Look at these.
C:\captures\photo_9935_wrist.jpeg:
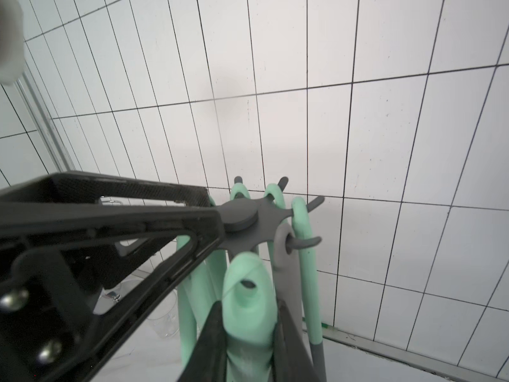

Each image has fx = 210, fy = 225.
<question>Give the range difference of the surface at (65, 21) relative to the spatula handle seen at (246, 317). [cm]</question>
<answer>Roughly 33.7cm.</answer>
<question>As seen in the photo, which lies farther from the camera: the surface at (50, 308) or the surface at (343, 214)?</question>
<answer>The surface at (343, 214).</answer>
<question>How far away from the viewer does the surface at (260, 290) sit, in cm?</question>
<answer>Roughly 7.6cm.</answer>
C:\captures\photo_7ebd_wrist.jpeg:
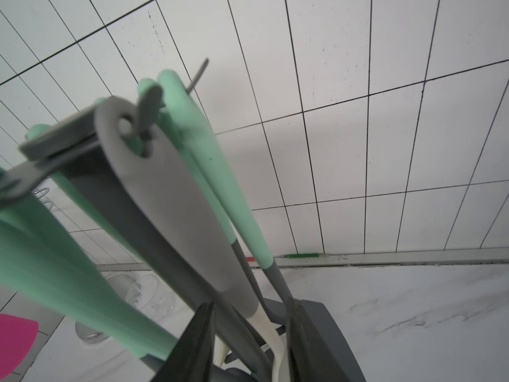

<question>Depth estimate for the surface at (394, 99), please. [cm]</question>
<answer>Roughly 26.6cm.</answer>
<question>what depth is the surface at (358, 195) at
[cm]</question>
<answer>Roughly 36.5cm.</answer>
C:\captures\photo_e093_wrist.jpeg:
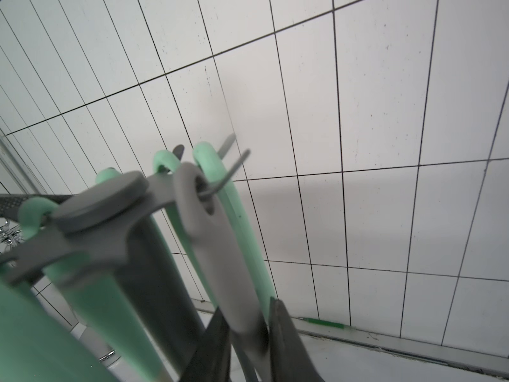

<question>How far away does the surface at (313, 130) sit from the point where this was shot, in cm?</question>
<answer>Roughly 26.6cm.</answer>
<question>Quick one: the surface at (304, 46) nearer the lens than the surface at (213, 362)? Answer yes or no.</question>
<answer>No.</answer>
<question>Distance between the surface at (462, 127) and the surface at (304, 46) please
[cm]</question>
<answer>Roughly 17.5cm.</answer>
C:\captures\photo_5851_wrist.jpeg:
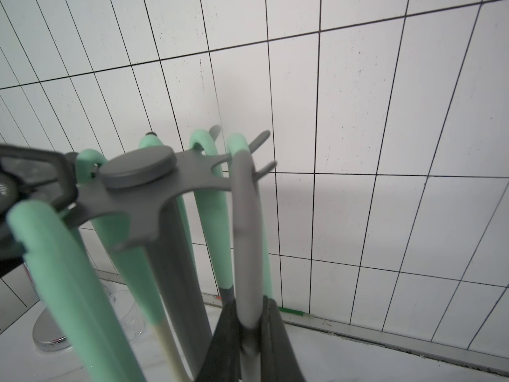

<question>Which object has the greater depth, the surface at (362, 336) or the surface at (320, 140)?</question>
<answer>The surface at (362, 336).</answer>
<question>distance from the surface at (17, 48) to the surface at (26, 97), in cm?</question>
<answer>Roughly 8.6cm.</answer>
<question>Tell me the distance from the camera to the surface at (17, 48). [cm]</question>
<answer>Roughly 35.9cm.</answer>
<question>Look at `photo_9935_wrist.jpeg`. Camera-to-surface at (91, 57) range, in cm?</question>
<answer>Roughly 42.4cm.</answer>
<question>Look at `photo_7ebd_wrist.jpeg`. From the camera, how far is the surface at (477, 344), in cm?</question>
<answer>Roughly 29.8cm.</answer>
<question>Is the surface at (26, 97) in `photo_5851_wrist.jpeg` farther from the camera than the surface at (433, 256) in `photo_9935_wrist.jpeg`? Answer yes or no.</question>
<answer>Yes.</answer>
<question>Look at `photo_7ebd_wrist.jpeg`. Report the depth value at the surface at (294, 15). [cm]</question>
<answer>Roughly 22.9cm.</answer>
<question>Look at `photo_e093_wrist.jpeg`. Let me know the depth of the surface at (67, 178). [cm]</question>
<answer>Roughly 50.3cm.</answer>
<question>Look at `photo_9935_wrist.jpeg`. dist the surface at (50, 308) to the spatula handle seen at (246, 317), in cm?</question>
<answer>Roughly 7.0cm.</answer>
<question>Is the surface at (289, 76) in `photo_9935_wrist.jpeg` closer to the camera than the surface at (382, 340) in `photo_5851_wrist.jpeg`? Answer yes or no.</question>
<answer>Yes.</answer>
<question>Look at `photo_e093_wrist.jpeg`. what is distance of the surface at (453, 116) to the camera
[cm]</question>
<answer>Roughly 21.6cm.</answer>
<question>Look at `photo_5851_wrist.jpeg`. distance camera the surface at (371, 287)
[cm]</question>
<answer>Roughly 38.2cm.</answer>
